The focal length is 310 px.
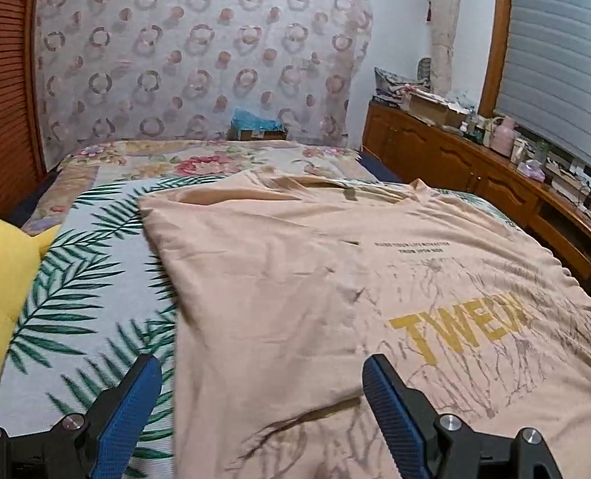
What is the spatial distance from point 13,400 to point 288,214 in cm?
28.9

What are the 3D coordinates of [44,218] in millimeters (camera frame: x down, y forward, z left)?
(-77, 608, 624)

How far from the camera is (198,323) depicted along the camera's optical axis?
0.607ft

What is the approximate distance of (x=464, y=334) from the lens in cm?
22.2

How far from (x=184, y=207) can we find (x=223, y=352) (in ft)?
0.569

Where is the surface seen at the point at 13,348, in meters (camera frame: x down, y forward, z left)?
(0.064, 0.132, 0.180)

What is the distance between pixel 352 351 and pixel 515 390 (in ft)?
0.470

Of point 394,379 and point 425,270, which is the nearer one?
point 394,379

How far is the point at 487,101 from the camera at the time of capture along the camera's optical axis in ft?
5.720

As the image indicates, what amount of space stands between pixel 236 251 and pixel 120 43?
6.775 feet

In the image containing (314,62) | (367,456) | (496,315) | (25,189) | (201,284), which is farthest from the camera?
(314,62)

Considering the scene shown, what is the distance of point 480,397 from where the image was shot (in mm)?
172

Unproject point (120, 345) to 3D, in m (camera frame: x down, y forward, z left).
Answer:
(0.062, 0.160, 0.104)

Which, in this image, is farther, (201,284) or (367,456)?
(201,284)

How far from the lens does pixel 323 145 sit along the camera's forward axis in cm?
237.1

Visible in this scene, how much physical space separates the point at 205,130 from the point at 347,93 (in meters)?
1.092

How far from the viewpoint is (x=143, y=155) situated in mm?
1180

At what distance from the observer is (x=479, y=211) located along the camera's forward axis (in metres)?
0.425

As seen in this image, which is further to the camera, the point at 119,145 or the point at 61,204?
the point at 119,145

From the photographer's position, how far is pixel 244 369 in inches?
6.51

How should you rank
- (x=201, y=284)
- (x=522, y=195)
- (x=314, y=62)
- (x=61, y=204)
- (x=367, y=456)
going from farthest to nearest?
1. (x=314, y=62)
2. (x=522, y=195)
3. (x=61, y=204)
4. (x=201, y=284)
5. (x=367, y=456)

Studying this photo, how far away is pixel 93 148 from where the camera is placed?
1158 mm

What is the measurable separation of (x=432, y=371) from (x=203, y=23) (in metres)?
2.186
